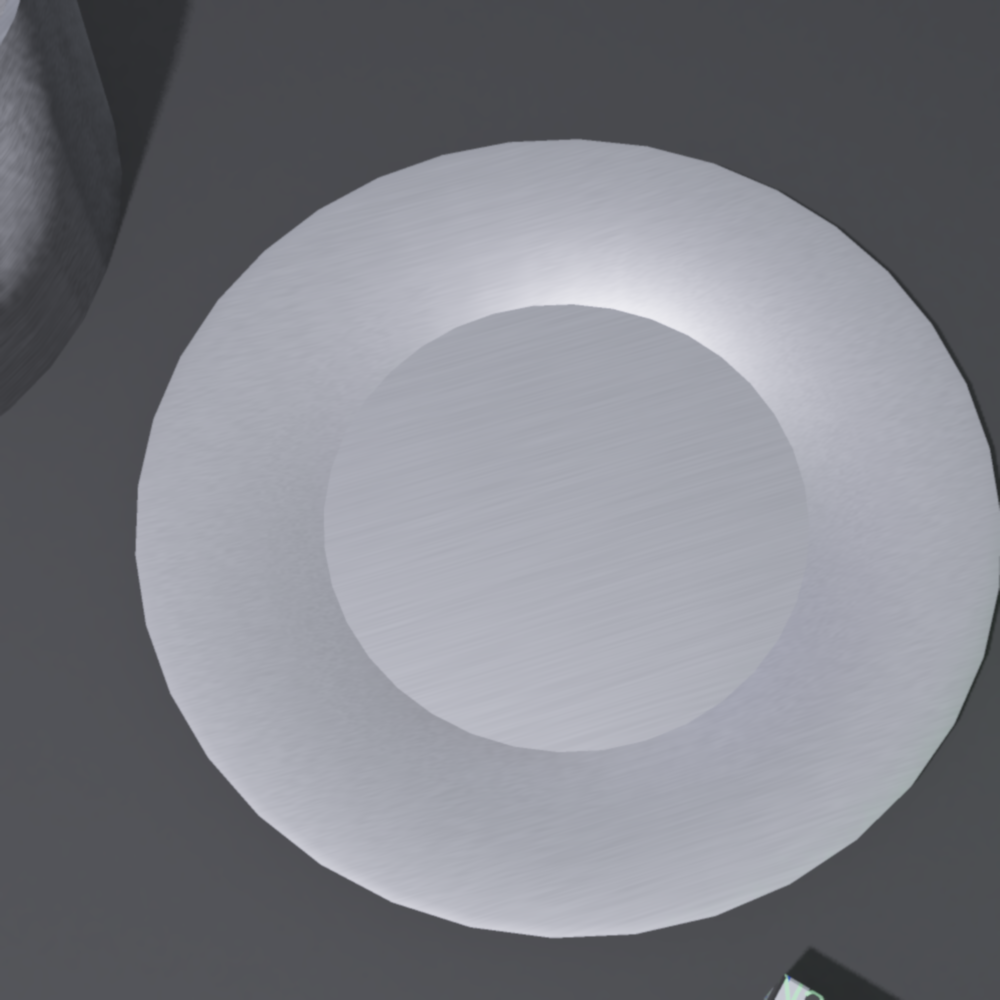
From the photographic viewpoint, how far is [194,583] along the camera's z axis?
0.475 m

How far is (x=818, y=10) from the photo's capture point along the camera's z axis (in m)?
0.561

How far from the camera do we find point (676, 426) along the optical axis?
0.501 m

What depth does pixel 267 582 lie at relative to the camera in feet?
1.567

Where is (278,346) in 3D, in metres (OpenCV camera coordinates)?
(-0.061, -0.042, 0.503)

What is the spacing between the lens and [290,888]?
45.6cm

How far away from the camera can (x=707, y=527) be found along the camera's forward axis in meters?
0.489

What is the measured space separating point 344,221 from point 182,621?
12.5cm

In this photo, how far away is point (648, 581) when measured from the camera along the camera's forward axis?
48.3 cm

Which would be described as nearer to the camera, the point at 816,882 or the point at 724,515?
the point at 816,882

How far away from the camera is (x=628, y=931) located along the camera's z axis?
437mm

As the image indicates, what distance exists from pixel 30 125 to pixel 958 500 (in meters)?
0.255

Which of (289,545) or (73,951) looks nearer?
(73,951)

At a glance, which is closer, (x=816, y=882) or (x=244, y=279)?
(x=816, y=882)

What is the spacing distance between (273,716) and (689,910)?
11.4 cm

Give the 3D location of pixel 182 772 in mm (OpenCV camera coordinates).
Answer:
(-81, 70, 468)

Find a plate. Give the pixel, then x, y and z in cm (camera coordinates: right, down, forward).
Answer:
[568, 538], at (1.8, 1.0, 48.8)

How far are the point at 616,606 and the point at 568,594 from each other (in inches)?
0.51
